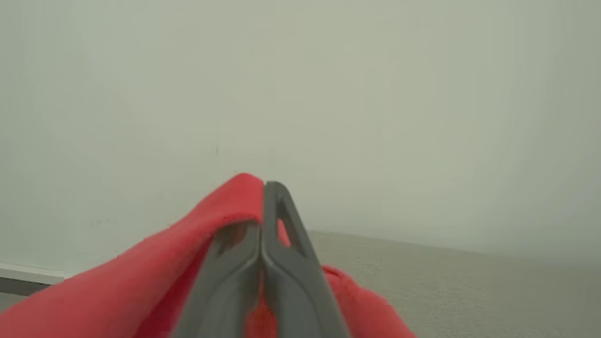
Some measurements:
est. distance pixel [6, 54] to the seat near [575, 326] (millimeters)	881
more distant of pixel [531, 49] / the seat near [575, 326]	pixel [531, 49]
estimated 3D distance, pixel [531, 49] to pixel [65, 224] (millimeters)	834
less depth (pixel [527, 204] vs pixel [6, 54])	pixel [6, 54]
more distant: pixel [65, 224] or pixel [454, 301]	pixel [65, 224]
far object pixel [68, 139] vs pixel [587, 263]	pixel [587, 263]
